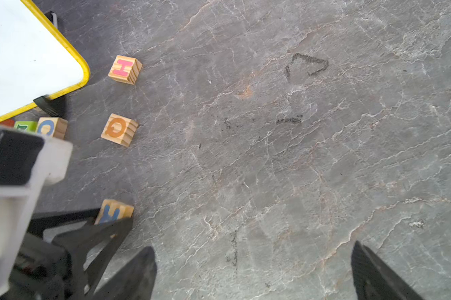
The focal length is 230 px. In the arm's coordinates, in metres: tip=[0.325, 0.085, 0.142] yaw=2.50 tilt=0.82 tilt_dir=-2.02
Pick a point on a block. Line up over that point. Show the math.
Block: pixel (119, 129)
Where the gripper would land: (280, 236)
Error right in the picture: about -0.181 m
Error up in the picture: about 0.104 m
Picture right, in the arm's axes = (cos(yaw), sin(yaw)) = (cos(2.50), sin(2.50)) = (-0.801, 0.598)
Picture up, in the arm's axes = (-sin(yaw), cos(yaw)) = (-0.598, -0.801)
Move = error right * picture right + error up * picture up = -0.181 * (-0.801, 0.598) + 0.104 * (-0.598, -0.801) = (0.083, -0.192) m
Target = tip + move = (0.325, 0.085) + (0.083, -0.192) = (0.408, -0.107) m
Distance to move = sqrt(0.083^2 + (-0.192)^2) = 0.209 m
Lined up to begin with (within 0.02 m)? 0.209 >= 0.02, so no
